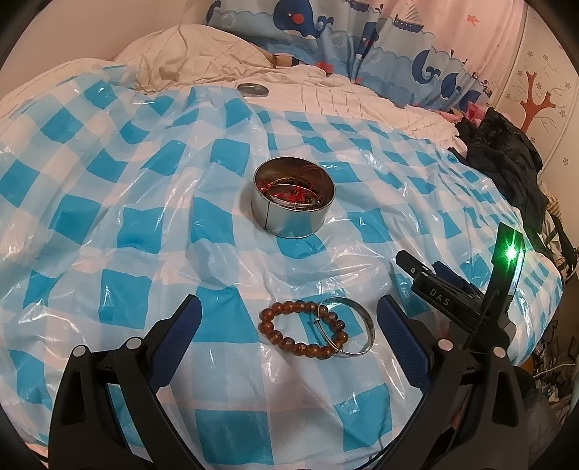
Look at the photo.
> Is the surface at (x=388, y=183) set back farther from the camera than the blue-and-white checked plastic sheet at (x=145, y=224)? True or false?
true
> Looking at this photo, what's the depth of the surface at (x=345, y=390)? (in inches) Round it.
6
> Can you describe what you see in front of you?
I see a blue-and-white checked plastic sheet spread over what looks like a bed, with a round metal container holding some reddish items near the middle. Closer to me are a string of brown beads and a silver ring-shaped bangle, with a black stand-like device showing a green light on the right. Cream bedding and a curtain with sea-creature designs are in the background.
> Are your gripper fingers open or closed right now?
My gripper is open, with a wide gap between its two black fingers.
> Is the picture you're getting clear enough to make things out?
Yes, the scene is well lit and mostly sharp, with some shine on the plastic surface.
